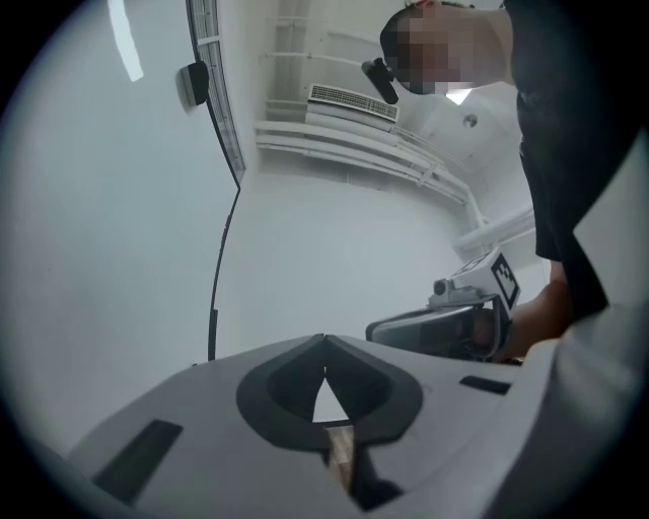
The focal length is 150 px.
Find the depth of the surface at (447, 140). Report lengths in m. 1.51 meters
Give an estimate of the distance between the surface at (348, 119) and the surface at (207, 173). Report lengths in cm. 155 centimeters
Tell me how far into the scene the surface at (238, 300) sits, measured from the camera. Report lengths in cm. 114 centimeters
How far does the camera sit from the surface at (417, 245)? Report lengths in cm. 171 centimeters
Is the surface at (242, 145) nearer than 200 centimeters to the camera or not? yes
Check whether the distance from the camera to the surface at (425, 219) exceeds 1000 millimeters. yes
